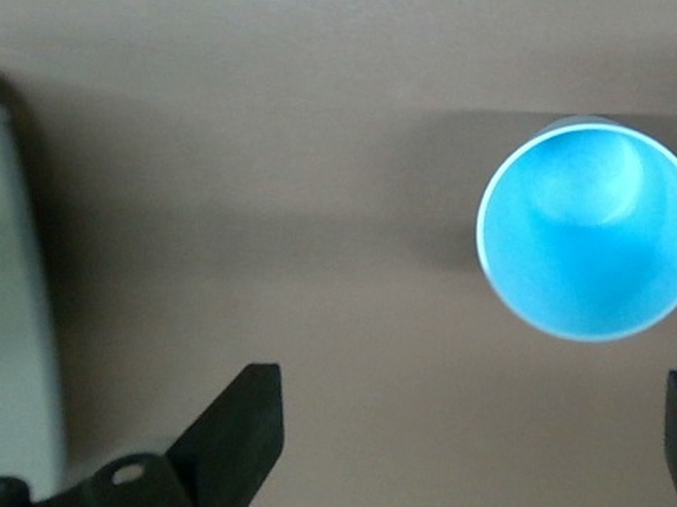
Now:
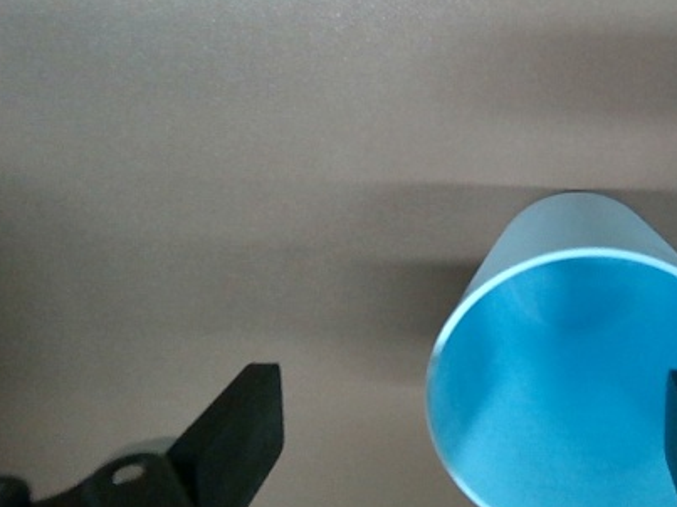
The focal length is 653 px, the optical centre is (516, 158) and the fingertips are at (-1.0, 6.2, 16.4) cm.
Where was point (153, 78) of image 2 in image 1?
[264, 30]
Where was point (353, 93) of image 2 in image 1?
[415, 41]
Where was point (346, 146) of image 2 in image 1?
[408, 83]
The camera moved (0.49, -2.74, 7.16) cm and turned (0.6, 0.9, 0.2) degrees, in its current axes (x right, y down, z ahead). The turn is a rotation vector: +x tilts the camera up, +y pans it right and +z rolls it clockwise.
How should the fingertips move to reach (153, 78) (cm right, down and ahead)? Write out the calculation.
Same point in image 1: (264, 30)
Lens distortion: small
Corrected for the turn = (264, 30) rotated by (-0.6, -0.9, -0.2) degrees = (252, 37)
Disparity in x = 252 - 153 = 99 px
Pixels from centre = 252 - 516 = -264 px
Depth = (focal length * move right - pixels from centre * move ahead) / disparity = (653 * 0.49 - (-264) * 7.16) / 99 = (319.97 - (-1890.24)) / 99 = 2210.21 / 99 = 22.3 cm
Right of the camera = (x - centre x) * depth / focal length = (153 - 516) * 22.3 / 653 = -12.4 cm
Down from the camera = (y - centre y) * depth / focal length = (78 - 158) * 22.3 / 653 = -2.7 cm
Offset = (right, down, depth) - fingertips = (-12.4, -2.7, 22.3) - (-1.0, 6.2, 16.4) = (-11.4, -8.9, 5.9) cm
If I closed now, would that point be between the fingertips? no
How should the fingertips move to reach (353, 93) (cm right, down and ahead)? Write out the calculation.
Same point in image 1: (415, 41)
Lens distortion: small
Corrected for the turn = (415, 41) rotated by (-0.6, -0.9, -0.2) degrees = (404, 48)
Disparity in x = 404 - 353 = 51 px
Pixels from centre = 404 - 516 = -112 px
Depth = (focal length * move right - pixels from centre * move ahead) / disparity = (653 * 0.49 - (-112) * 7.16) / 51 = (319.97 - (-801.92)) / 51 = 1121.89 / 51 = 22.0 cm
Right of the camera = (x - centre x) * depth / focal length = (353 - 516) * 22.0 / 653 = -5.5 cm
Down from the camera = (y - centre y) * depth / focal length = (93 - 158) * 22.0 / 653 = -2.2 cm
Offset = (right, down, depth) - fingertips = (-5.5, -2.2, 22.0) - (-1.0, 6.2, 16.4) = (-4.5, -8.4, 5.6) cm
If I closed now, would that point be between the fingertips? no
